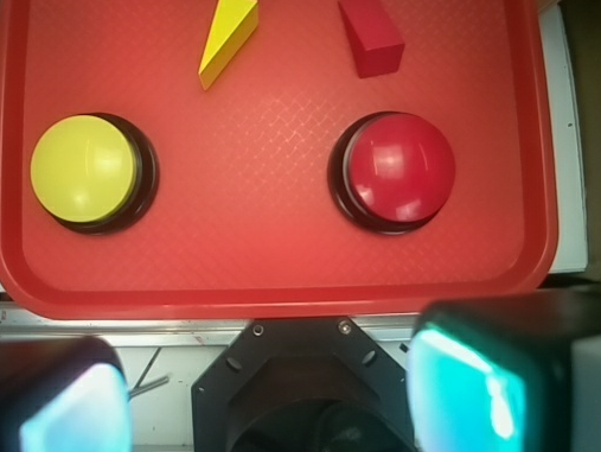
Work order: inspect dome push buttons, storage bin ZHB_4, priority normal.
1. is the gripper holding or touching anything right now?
No, nothing visible in its grip
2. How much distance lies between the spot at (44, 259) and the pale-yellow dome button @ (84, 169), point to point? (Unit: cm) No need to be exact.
8 cm.
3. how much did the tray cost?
Can't tell from the photo
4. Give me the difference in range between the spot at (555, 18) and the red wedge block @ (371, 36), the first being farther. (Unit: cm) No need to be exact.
5 cm.
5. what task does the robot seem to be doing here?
Possibly pressing buttons or sorting blocks by color, but the photo doesn't make it certain.
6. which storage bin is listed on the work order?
The work order lists storage bin ZHB_4.
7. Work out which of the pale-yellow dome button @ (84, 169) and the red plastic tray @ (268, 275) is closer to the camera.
The pale-yellow dome button.
